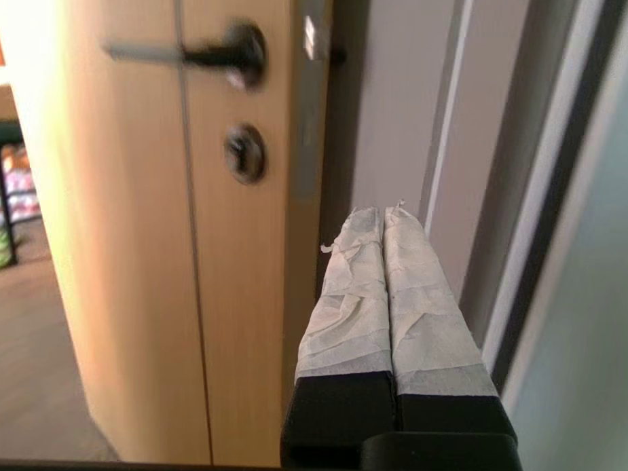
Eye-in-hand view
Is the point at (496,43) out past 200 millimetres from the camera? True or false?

true

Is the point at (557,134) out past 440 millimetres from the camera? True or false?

false

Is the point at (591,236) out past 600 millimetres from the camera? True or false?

false

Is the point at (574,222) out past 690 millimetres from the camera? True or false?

false

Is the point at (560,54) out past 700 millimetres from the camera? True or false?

false

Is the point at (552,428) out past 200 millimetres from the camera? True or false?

true

